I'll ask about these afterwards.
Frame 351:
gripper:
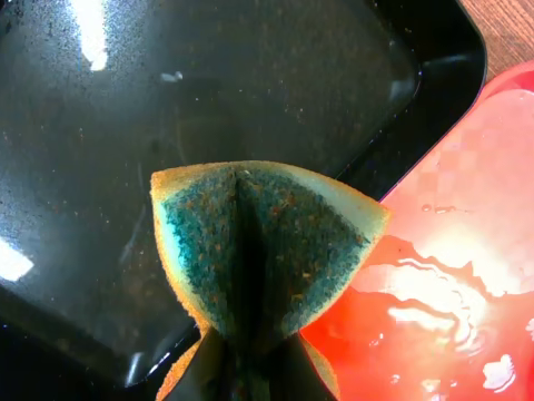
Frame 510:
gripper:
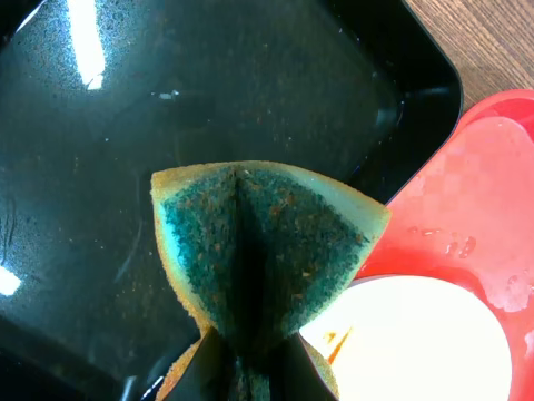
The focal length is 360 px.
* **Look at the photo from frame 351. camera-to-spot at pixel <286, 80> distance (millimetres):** 184
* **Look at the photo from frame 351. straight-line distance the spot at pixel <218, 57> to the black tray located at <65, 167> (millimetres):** 93
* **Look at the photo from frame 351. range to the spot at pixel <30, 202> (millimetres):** 175
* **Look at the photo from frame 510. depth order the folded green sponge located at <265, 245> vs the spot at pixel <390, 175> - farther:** spot at pixel <390, 175>
